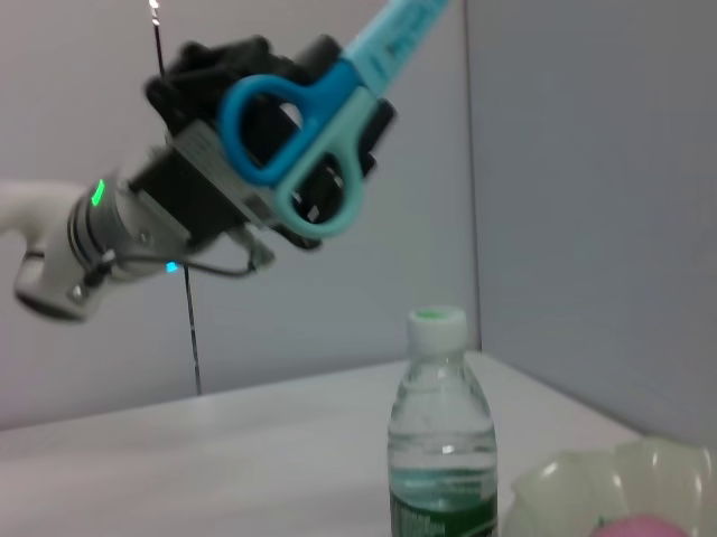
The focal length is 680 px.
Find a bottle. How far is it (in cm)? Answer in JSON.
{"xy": [441, 433], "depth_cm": 35.0}
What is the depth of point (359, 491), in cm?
53.5
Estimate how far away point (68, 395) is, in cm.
73.7
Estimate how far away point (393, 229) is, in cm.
81.5
